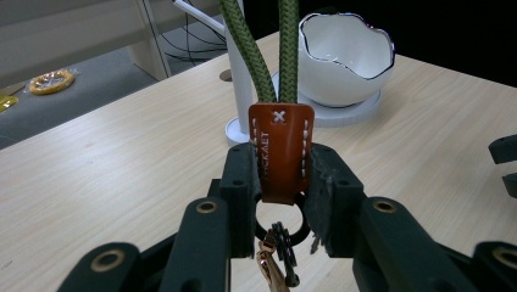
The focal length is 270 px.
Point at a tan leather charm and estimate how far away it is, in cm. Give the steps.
Position in the image: (281, 121)
Opposite edges: (281, 104), (281, 202)
Size in the image = 202 - 104 = 98 px
Physical size ≈ 3.5 cm
Depth = focal length · physical size / size in the image = 270 · 3.5 / 98 = 9.6 cm
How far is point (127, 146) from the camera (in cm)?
36.0
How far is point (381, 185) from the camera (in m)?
0.282
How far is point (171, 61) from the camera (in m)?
2.251
